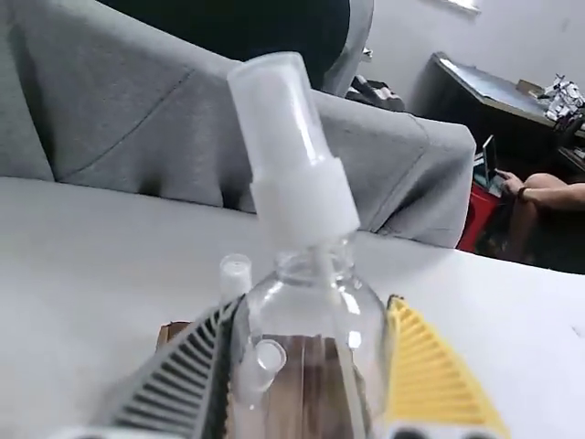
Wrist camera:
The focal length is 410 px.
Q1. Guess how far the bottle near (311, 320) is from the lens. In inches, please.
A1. Roughly 4.9 inches.

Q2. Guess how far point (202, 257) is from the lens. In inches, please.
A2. Roughly 16.7 inches.

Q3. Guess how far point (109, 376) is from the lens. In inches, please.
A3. Roughly 12.0 inches.

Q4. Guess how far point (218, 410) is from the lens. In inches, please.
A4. Roughly 4.3 inches.

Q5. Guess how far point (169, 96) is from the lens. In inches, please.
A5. Roughly 14.8 inches.

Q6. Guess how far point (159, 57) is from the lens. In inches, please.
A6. Roughly 13.8 inches.

